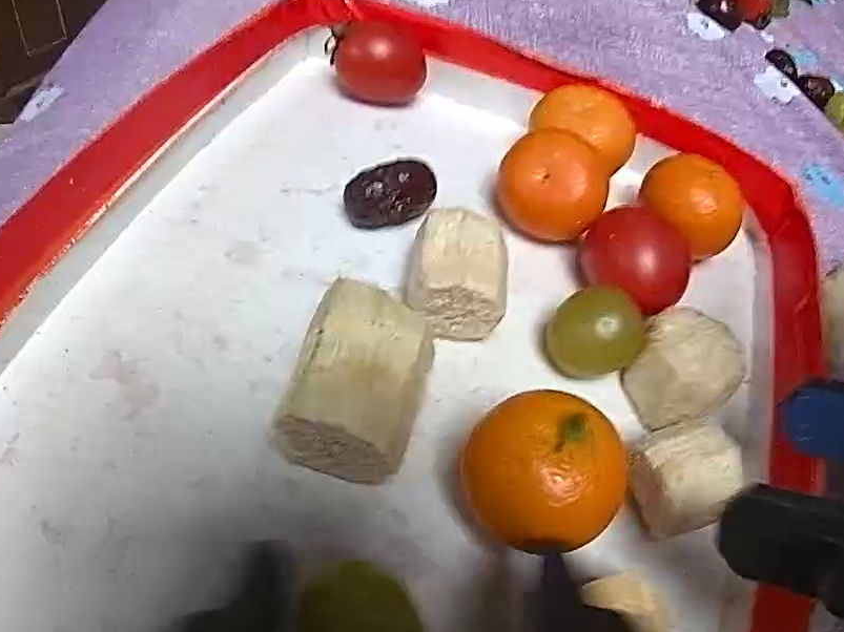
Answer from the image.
**Question:** Quick check: is the pale cane chunk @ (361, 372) more than 0.05 m wide?
a: Yes
b: No
**Answer:** b

**Question:** Compared to the tray @ (57, 471), does the red tomato @ (635, 253) lie to the left or the right in this wrist-camera image?
a: right
b: left
**Answer:** a

**Question:** The pale cane chunk is the destination. Which way should the orange @ (541, 466) be pushed: left or right?
a: right
b: left
**Answer:** b

**Question:** Which way, up or down in the image, would the red tomato @ (635, 253) have to slide to end up at the pale cane chunk?
a: down
b: up
**Answer:** a

